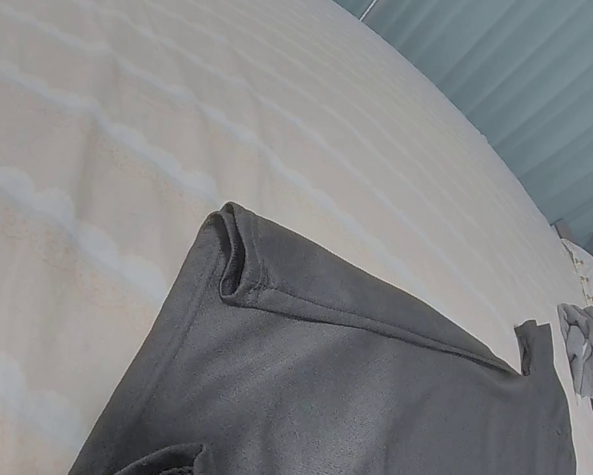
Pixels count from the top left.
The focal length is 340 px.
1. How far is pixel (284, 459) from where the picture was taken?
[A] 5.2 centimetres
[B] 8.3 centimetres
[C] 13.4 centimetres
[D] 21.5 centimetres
[C] 13.4 centimetres
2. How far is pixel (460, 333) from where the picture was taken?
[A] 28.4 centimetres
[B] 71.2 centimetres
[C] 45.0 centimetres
[A] 28.4 centimetres
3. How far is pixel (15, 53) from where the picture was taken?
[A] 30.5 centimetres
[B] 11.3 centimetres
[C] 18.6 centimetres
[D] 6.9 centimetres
[C] 18.6 centimetres
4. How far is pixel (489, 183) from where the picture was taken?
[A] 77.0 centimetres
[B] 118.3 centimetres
[A] 77.0 centimetres
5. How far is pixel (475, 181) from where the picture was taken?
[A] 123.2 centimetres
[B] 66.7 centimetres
[B] 66.7 centimetres
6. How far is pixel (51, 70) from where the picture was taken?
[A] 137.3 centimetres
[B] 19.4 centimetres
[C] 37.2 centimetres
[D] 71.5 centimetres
[B] 19.4 centimetres
